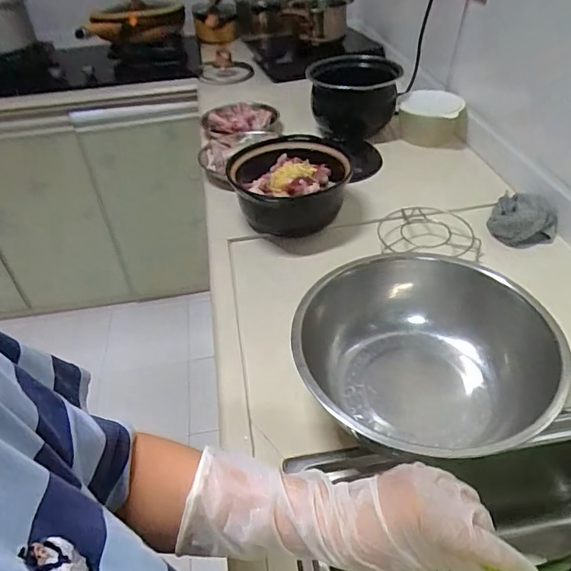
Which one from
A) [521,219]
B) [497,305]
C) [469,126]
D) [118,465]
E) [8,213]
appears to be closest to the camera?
[118,465]

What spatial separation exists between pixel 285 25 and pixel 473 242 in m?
1.088

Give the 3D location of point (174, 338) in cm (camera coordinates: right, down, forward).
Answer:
(-42.4, 20.2, 183.0)

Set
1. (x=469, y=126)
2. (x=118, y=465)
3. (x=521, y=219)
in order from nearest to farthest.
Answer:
1. (x=118, y=465)
2. (x=521, y=219)
3. (x=469, y=126)

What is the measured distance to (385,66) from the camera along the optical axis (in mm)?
1116

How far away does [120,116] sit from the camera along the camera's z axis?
1536 mm

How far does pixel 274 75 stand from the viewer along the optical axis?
4.866ft

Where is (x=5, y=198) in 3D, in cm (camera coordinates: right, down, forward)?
(-94.0, -29.2, 161.4)

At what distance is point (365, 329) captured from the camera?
618 mm

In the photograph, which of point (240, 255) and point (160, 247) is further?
point (160, 247)

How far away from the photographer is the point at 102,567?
8.88 inches

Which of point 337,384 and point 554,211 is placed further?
point 554,211

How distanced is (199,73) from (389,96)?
71.6 cm

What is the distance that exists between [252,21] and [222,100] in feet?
1.289

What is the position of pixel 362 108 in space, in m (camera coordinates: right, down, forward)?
(0.173, -0.400, 1.086)

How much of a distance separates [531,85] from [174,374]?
1.418 meters

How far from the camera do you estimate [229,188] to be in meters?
0.962

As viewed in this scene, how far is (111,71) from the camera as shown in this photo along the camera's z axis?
1581 millimetres

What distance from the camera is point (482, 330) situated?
1.844ft

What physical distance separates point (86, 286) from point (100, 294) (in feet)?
0.192

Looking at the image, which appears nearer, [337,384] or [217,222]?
[337,384]

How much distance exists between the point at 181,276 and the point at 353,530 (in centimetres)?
164.6

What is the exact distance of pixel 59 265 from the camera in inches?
68.40
